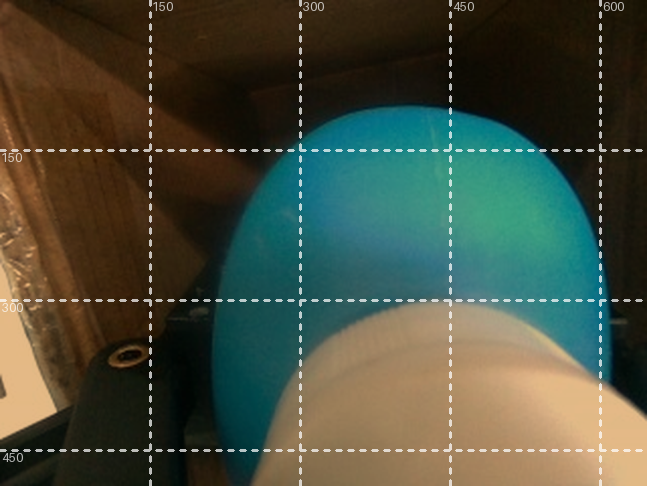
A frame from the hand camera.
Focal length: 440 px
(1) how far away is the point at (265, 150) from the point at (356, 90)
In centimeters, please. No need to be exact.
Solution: 5 cm.
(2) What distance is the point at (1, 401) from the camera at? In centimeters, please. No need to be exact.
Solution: 28 cm.
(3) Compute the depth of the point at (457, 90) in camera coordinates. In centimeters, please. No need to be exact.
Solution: 20 cm.
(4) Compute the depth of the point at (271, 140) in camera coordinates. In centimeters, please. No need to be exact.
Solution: 22 cm.
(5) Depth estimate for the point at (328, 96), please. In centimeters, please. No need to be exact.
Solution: 21 cm.
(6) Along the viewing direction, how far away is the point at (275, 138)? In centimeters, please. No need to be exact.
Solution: 22 cm.
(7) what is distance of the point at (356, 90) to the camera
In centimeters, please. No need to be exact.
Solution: 21 cm.
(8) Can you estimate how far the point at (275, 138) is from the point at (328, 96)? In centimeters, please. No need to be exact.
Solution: 3 cm.
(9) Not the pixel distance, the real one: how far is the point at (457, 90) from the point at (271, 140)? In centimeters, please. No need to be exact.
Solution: 9 cm.
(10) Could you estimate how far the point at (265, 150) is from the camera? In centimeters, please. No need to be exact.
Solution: 21 cm.
